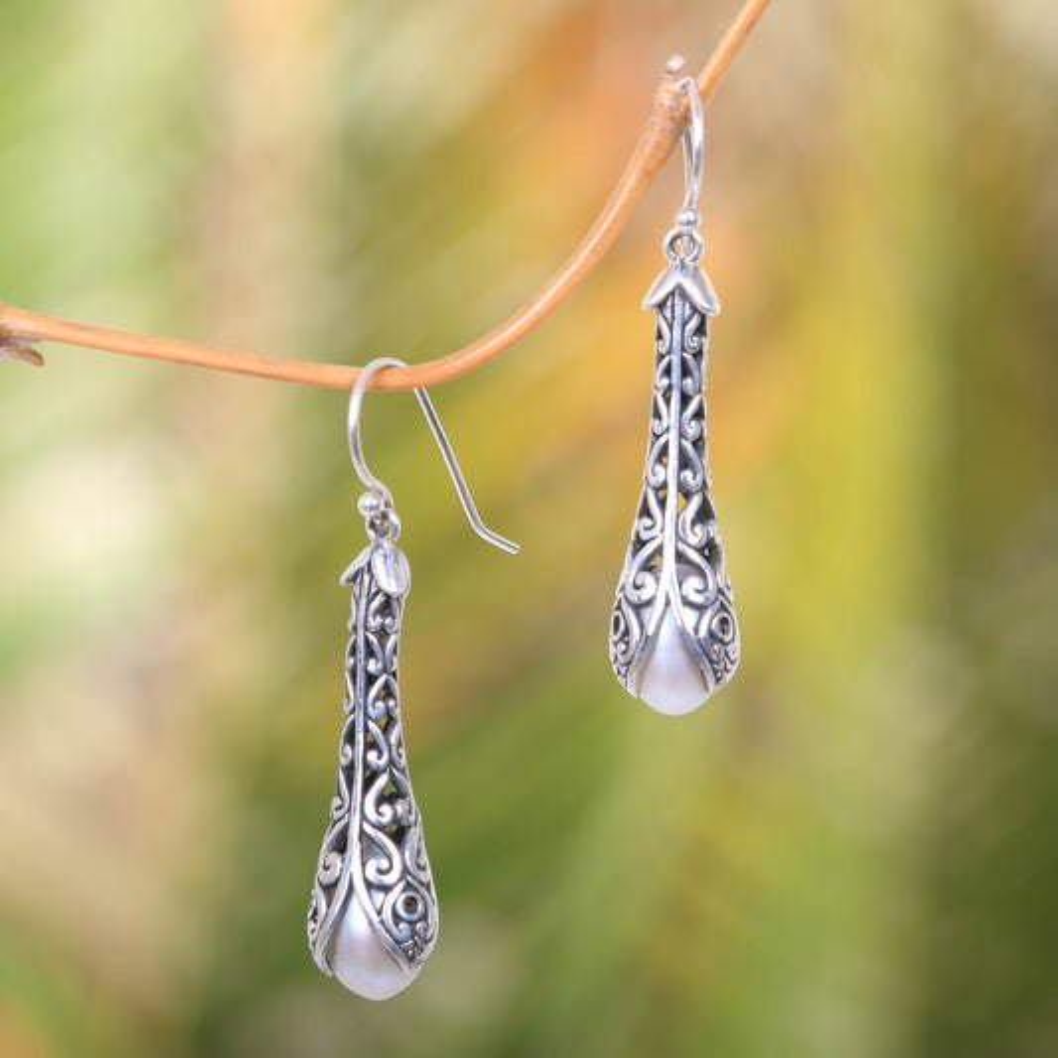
is the earring hook at (441,445) closer than 8.3 cm to the camera
(A) No
(B) Yes
Answer: A
Checking: how far is the cultured pearl bead at (366,957) from my camera right now?
(A) 16.4 cm
(B) 42.0 cm
(C) 26.3 cm
Answer: A
i need the depth for point (386,882)
(A) 24.3 cm
(B) 53.0 cm
(C) 35.9 cm
(D) 16.5 cm
Answer: D
What's the depth to the dangling earring at (374,763)?
(A) 27.2 cm
(B) 16.7 cm
Answer: B
What distance separates point (386,727) from the camera?
(A) 27.1 cm
(B) 6.4 cm
(C) 16.7 cm
(D) 10.3 cm
Answer: C
How far is point (386,691) from me, looking through this camera?
(A) 34.9 cm
(B) 3.9 cm
(C) 16.8 cm
(D) 8.1 cm
Answer: C
